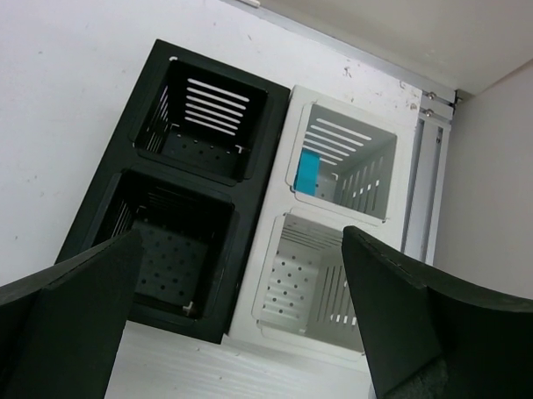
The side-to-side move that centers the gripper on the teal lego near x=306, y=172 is 57 millimeters right.
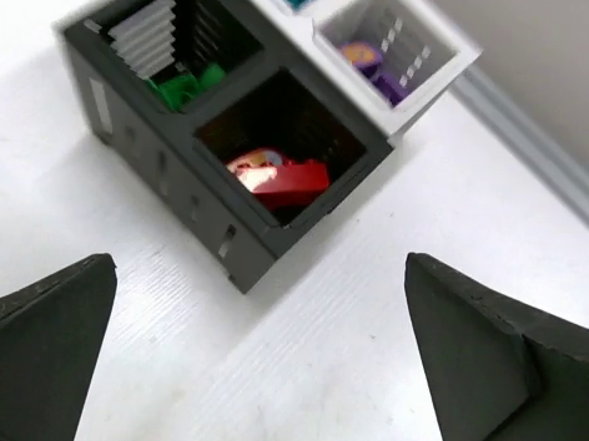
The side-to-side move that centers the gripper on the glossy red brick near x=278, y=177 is 9 millimeters right.
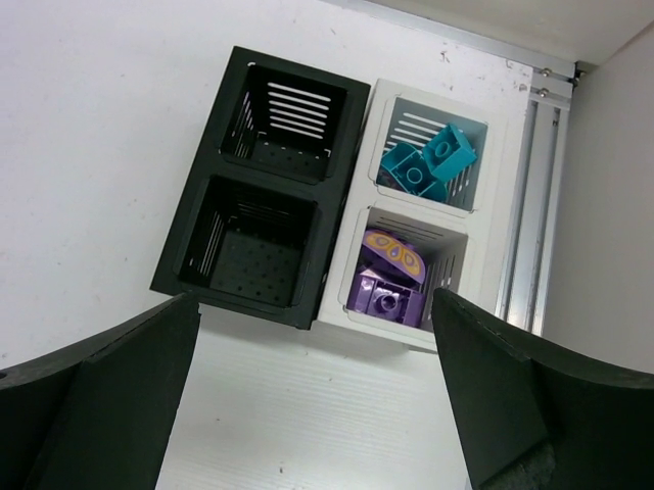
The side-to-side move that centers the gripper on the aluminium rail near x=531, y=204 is 242 millimeters right.
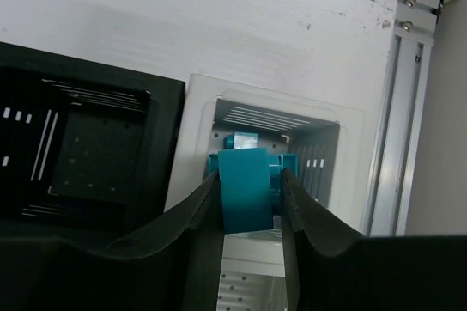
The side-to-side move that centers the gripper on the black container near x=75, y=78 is 93 millimeters left.
